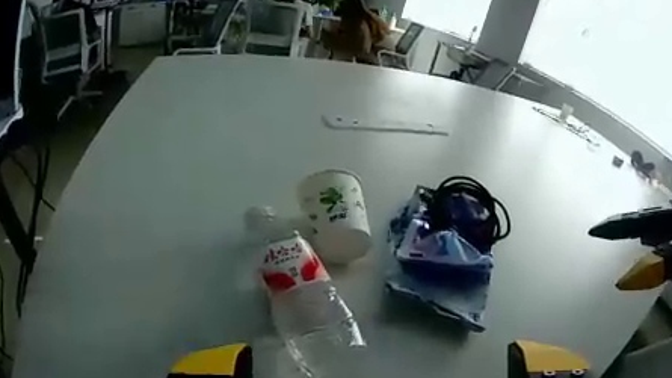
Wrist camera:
> Measure the straight-line distance from the bottle located at (x=313, y=318) to the white paper cup located at (x=329, y=195). (in mm) Digits only.
133
> I'm curious how long the white paper cup located at (x=329, y=195) is. (in mm) Digits only.
94
> Jaw opening for the white paper cup located at (x=329, y=195)? (in mm) Digits only.
55
> Which of the bottle and the white paper cup located at (x=329, y=195) is at the front, depth-wise?
bottle
